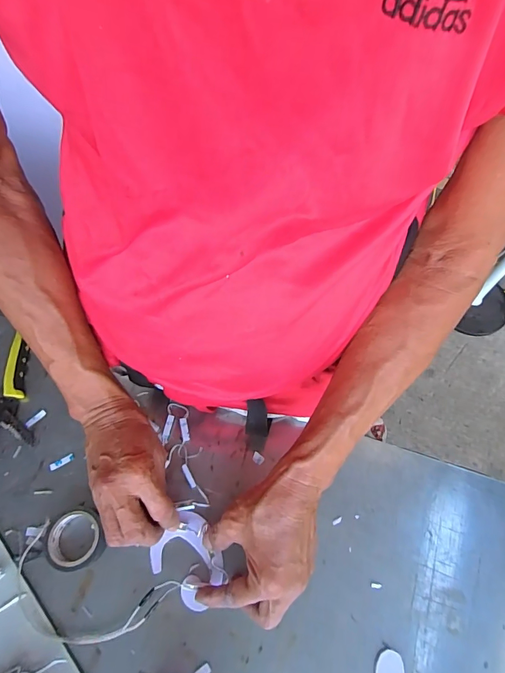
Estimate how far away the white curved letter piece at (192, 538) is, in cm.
39.2
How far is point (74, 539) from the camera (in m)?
0.380
